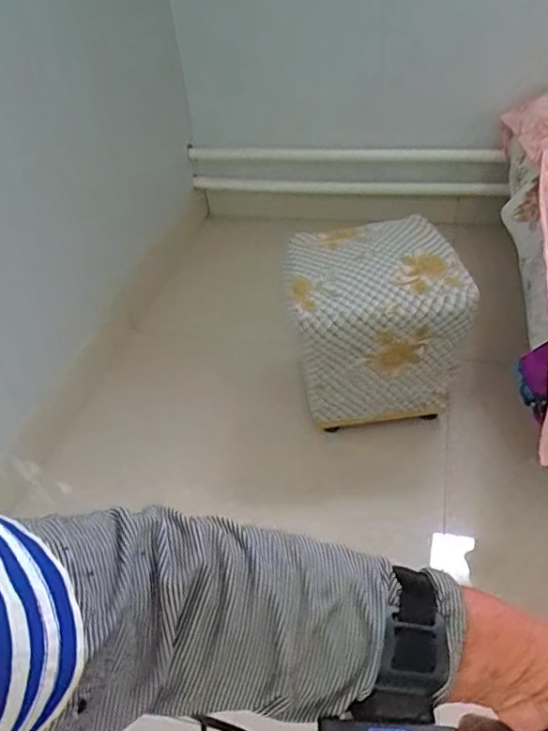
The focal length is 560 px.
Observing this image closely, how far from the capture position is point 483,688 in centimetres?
29.6

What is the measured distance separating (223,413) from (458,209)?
883 mm

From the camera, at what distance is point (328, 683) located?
0.927 feet

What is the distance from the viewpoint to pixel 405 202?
1579 mm

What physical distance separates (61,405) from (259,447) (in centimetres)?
44.5

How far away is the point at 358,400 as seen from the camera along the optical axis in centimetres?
103.8

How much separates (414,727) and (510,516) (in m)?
0.749

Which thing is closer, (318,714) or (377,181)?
(318,714)

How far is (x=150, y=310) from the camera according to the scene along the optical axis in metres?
1.384

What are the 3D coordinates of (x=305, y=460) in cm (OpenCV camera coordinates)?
(6.3, 18.9, 112.2)

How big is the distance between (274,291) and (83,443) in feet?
1.751

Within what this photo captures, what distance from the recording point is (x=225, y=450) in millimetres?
1232

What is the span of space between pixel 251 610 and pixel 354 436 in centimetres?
85.1

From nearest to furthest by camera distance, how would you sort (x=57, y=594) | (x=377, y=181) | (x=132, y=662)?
(x=57, y=594) < (x=132, y=662) < (x=377, y=181)

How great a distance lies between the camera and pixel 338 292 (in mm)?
937

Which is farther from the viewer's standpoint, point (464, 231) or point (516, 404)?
point (464, 231)

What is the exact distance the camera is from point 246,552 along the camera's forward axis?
28.8 centimetres

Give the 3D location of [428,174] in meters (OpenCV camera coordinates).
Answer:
(0.409, -0.506, 1.495)

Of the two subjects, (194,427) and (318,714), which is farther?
(194,427)

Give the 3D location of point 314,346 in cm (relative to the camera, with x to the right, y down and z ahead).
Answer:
(6.8, -3.2, 94.5)

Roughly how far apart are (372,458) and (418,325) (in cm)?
29.8

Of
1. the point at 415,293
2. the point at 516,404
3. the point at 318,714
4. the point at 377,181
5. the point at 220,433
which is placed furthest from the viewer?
the point at 377,181

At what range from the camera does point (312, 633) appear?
0.276 m
